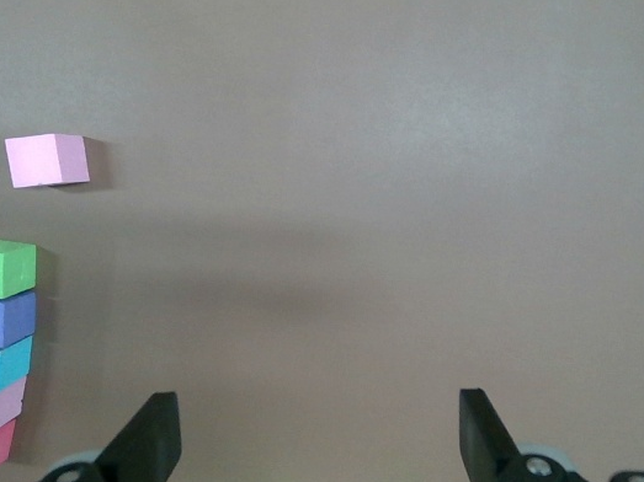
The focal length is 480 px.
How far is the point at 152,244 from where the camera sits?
0.655m

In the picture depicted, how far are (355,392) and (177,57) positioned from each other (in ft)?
1.651

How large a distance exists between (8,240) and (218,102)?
35.0 centimetres

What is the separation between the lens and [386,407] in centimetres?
66.1

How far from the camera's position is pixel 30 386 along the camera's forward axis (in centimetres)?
71.0

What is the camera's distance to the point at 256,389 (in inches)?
26.58

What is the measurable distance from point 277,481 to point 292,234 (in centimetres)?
35.9

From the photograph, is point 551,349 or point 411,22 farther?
point 551,349

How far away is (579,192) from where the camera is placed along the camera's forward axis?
586 mm

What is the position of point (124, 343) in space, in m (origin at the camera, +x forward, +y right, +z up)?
(0.684, -0.273, -0.142)

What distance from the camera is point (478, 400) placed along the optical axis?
0.443 ft

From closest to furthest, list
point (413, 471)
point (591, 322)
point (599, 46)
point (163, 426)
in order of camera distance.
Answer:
point (163, 426) < point (599, 46) < point (591, 322) < point (413, 471)

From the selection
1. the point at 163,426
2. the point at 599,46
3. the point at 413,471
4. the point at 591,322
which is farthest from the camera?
the point at 413,471

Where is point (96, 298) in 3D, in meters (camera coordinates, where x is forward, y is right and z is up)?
(0.677, -0.309, -0.078)

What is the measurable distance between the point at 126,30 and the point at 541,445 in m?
0.784

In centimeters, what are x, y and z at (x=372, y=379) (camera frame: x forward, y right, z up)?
(65.6, 7.0, -18.9)

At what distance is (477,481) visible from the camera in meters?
0.133

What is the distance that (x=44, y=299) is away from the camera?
0.685 meters

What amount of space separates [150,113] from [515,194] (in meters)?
0.483

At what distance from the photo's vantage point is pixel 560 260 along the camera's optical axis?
0.602 metres

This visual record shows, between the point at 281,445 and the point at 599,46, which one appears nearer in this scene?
the point at 599,46

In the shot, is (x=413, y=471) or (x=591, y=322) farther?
(x=413, y=471)

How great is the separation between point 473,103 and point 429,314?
279 millimetres
